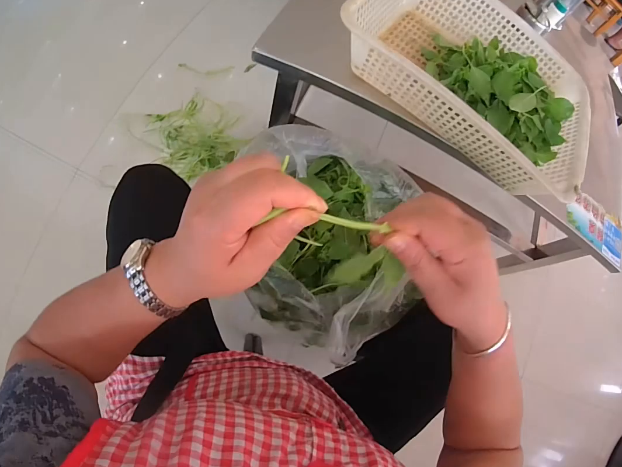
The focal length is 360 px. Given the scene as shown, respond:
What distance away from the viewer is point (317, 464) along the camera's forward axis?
23.6cm

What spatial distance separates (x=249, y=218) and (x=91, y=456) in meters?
0.173

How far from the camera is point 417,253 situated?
0.241 m

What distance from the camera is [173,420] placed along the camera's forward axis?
22.6 cm

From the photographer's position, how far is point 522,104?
44.3 centimetres

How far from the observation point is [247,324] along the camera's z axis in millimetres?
879

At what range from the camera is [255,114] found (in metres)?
1.084

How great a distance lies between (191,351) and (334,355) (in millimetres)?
203

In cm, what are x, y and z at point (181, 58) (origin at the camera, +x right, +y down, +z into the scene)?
(-44.1, -60.4, 107.7)

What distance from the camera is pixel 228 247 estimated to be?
204 mm

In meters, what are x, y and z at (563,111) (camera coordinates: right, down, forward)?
(0.404, -0.193, 0.443)

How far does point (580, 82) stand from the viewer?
44.3 cm

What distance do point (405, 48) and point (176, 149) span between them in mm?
679

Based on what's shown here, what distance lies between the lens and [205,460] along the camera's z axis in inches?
7.61

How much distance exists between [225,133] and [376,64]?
0.688m

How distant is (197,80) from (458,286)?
42.66 inches

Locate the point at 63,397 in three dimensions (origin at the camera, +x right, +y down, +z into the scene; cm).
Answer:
(-17.9, 12.0, 19.5)
